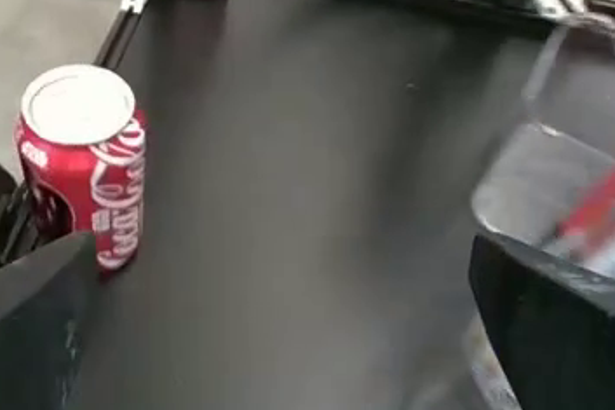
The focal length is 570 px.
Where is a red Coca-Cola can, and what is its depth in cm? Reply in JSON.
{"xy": [79, 129], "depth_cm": 27.1}
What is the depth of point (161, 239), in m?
0.385
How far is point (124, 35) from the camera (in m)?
0.509
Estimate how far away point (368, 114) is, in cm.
48.7
